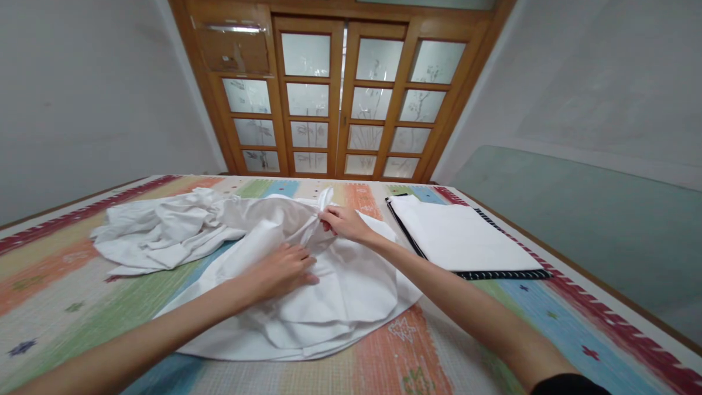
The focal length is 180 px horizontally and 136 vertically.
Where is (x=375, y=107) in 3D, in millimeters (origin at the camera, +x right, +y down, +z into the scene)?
(256, -1234, 1866)

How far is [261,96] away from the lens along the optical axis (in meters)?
1.661

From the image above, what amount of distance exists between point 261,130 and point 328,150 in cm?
78.4

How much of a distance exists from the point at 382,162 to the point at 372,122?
0.619 meters

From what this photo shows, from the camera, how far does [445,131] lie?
205.0 centimetres

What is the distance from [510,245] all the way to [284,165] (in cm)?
223.3

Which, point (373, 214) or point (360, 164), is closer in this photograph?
point (373, 214)

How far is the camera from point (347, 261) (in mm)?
417

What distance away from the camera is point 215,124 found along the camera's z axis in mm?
1782

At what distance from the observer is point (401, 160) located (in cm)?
229.3

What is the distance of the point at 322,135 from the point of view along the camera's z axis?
2020 millimetres

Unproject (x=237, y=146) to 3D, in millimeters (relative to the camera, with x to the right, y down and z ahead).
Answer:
(-1319, -784, 2012)

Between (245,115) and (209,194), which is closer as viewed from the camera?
(209,194)

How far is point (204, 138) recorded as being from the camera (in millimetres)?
1857

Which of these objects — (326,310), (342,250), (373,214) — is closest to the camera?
(326,310)

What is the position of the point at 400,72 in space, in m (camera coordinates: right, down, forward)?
(0.446, -1.481, 1.627)

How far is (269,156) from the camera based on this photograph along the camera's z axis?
2136mm

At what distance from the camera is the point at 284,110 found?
5.837ft

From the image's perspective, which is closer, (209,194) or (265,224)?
(265,224)

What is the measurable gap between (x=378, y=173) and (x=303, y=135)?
1.103 metres

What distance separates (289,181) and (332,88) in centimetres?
155.3

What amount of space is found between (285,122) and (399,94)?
1190 mm

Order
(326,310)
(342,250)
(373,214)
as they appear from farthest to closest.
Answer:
1. (373,214)
2. (342,250)
3. (326,310)
